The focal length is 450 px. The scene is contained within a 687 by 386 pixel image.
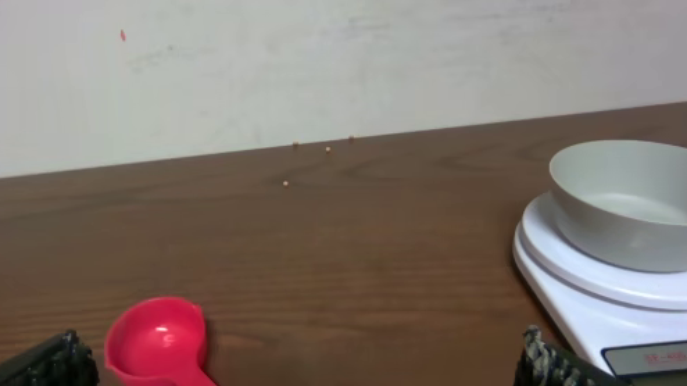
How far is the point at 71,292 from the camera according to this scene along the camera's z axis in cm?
37.3

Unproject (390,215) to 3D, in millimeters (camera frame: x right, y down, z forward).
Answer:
(45, 23, 448)

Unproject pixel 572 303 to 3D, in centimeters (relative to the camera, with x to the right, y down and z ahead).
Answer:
(14.8, 7.2, 30.3)

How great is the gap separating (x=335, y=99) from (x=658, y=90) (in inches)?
17.31

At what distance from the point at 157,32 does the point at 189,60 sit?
4.8 centimetres

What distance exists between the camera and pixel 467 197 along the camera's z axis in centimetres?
47.2

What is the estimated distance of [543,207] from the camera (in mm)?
375

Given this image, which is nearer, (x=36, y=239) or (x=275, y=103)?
(x=36, y=239)

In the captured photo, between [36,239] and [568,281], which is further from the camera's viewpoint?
[36,239]

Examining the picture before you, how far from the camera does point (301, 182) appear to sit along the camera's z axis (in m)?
0.522

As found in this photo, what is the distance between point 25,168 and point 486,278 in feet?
1.985

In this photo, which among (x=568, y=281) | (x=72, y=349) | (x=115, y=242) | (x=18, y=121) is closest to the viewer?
(x=72, y=349)

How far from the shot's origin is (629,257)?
294 millimetres

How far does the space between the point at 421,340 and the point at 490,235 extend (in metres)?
0.142

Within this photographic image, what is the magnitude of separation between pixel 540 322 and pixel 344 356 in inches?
5.43

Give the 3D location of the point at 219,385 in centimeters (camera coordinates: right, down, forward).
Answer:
(-8.1, 12.5, 28.4)

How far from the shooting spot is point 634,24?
0.598 meters

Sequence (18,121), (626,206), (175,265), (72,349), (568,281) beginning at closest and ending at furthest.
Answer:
(72,349) → (568,281) → (626,206) → (175,265) → (18,121)

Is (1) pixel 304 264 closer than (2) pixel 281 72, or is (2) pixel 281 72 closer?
(1) pixel 304 264

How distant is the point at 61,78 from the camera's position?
0.540 metres

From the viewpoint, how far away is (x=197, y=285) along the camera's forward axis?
1.218 feet

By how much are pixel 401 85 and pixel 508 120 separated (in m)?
0.161

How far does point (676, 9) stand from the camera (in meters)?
0.596
